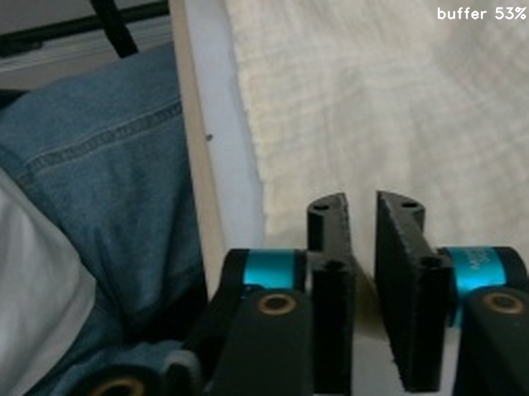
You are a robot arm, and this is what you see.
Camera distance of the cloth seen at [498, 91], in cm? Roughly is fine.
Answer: 16 cm.
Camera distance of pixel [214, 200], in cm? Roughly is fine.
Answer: 17 cm.
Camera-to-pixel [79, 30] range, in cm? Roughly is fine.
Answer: 130 cm.
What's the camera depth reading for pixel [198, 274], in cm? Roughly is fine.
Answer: 34 cm.
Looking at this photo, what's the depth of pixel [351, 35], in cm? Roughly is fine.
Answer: 20 cm.
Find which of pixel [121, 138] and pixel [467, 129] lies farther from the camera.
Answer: Pixel [121, 138].
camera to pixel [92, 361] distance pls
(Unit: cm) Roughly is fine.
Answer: 27 cm.
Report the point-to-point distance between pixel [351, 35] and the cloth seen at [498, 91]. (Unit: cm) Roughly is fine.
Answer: 7 cm.
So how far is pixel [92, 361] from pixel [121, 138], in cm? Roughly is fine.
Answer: 14 cm.
